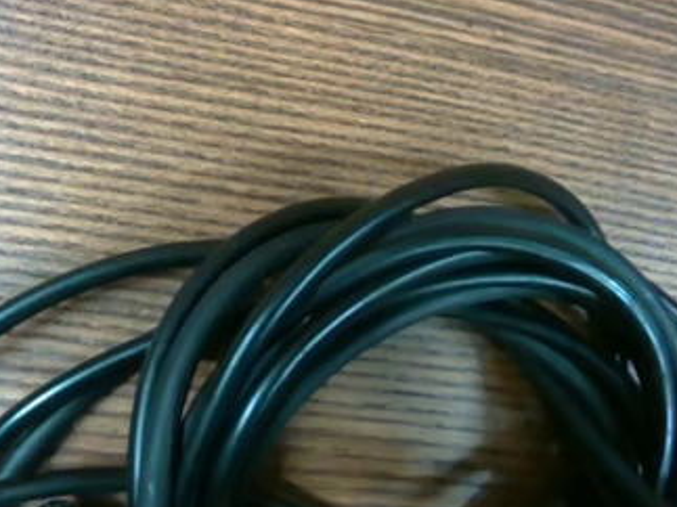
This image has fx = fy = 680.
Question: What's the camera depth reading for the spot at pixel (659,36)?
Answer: It's about 12.5 centimeters away.

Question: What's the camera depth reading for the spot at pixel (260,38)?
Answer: It's about 10.6 centimeters away.

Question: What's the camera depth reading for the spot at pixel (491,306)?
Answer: It's about 10.0 centimeters away.

